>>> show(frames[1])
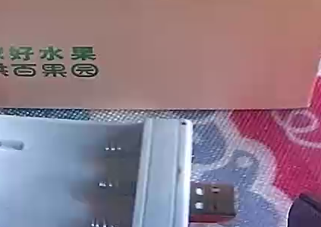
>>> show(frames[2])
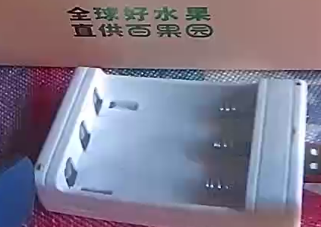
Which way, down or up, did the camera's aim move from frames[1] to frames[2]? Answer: down
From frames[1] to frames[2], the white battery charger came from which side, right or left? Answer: left
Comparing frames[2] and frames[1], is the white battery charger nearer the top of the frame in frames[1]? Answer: no
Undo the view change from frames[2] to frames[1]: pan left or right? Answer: left
